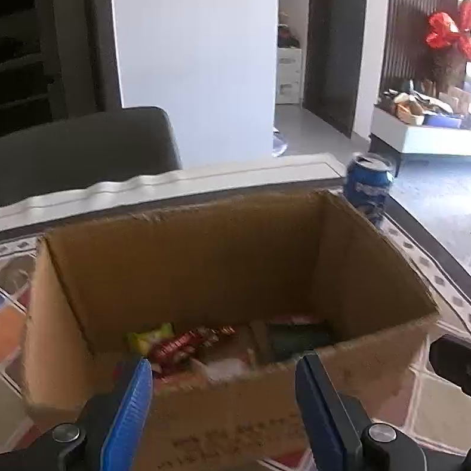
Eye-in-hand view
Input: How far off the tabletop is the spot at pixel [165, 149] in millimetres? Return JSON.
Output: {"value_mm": 29}
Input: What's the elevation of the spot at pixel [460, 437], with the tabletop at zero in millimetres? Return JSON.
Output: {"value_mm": 0}
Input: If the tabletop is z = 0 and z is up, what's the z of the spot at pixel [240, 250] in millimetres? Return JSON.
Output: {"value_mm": 105}
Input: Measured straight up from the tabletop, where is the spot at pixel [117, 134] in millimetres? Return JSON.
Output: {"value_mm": 68}
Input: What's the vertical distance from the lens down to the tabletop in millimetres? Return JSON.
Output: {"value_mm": 292}
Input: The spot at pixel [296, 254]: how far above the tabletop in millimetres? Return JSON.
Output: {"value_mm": 91}
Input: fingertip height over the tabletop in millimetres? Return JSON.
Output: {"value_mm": 179}
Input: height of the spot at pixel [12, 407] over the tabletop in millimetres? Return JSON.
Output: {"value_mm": 0}
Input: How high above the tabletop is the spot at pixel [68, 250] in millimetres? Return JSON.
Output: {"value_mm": 134}
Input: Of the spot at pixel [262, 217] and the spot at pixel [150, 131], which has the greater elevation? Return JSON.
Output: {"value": "spot at pixel [262, 217]"}
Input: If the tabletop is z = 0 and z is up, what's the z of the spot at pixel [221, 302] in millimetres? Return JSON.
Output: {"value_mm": 49}
